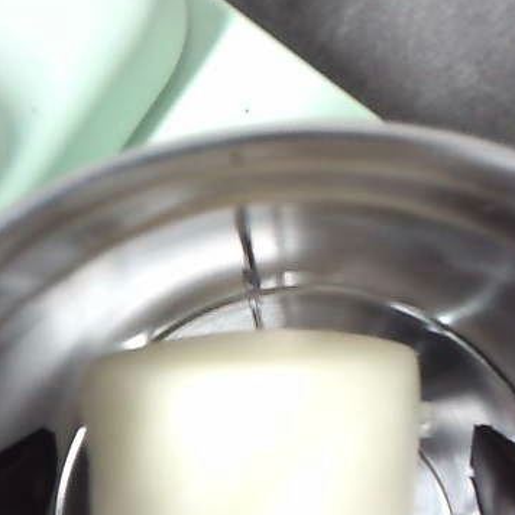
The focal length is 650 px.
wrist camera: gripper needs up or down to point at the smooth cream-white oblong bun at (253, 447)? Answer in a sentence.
I'd say up.

